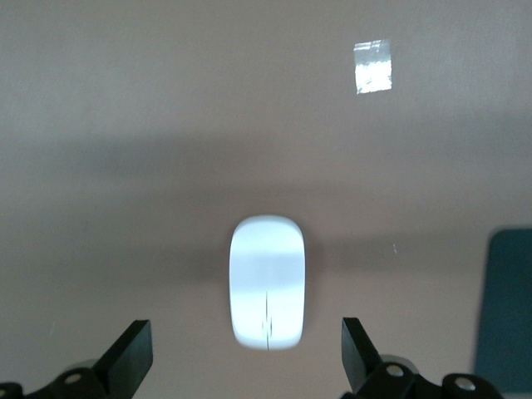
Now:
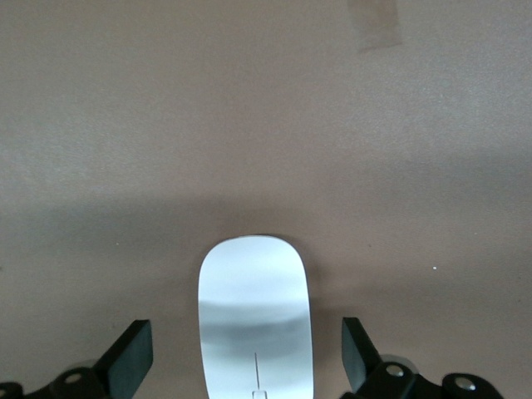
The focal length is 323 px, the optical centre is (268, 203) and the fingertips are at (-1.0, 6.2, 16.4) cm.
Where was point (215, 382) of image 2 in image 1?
[238, 312]
